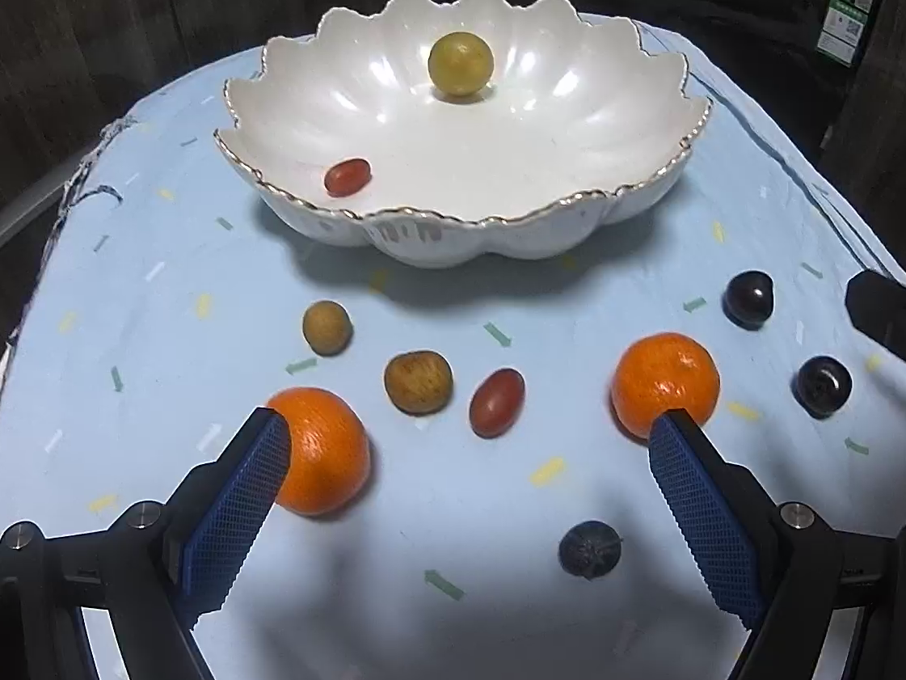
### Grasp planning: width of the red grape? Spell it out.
two centimetres

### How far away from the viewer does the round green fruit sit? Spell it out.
thirty-three centimetres

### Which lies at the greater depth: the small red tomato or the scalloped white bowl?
the small red tomato

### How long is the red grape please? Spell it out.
three centimetres

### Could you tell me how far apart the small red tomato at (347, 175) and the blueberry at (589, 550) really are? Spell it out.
twenty-three centimetres

